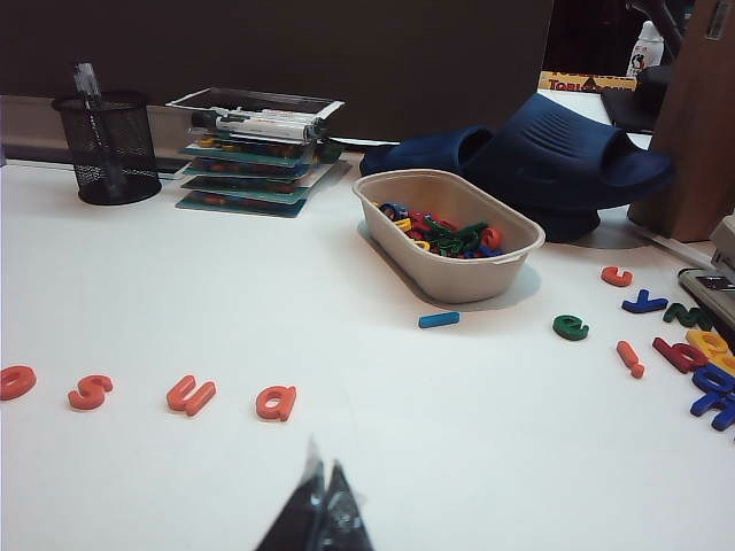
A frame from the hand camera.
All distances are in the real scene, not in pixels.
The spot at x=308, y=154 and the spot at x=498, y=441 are 41 centimeters apart.
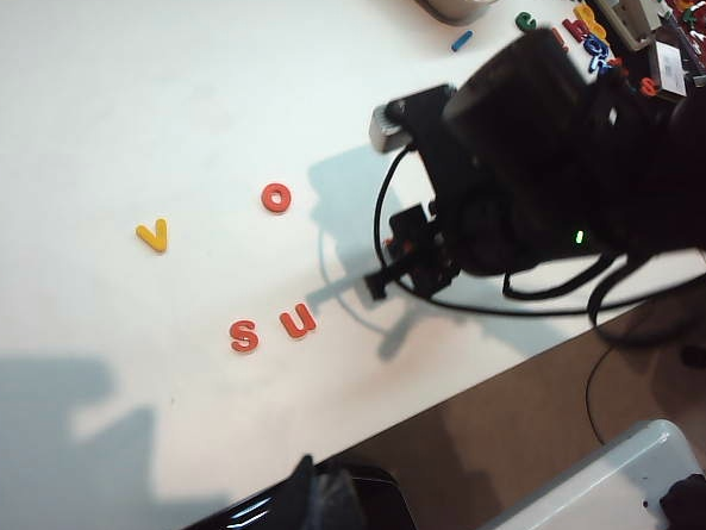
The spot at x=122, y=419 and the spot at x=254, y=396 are 9 centimeters apart.
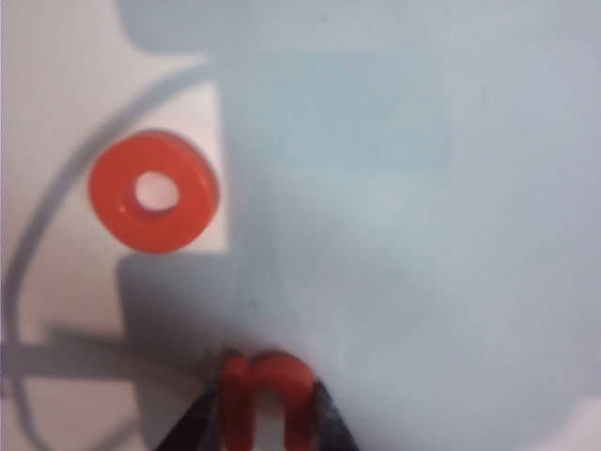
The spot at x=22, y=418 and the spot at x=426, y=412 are 11 centimeters apart.
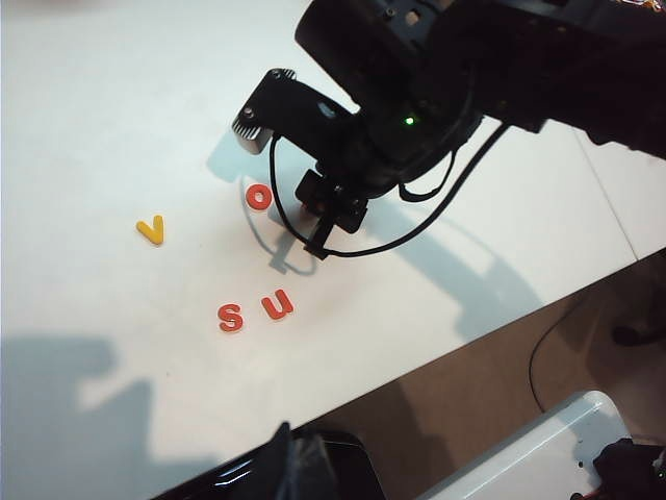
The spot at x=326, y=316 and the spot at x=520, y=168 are 32 centimeters apart.
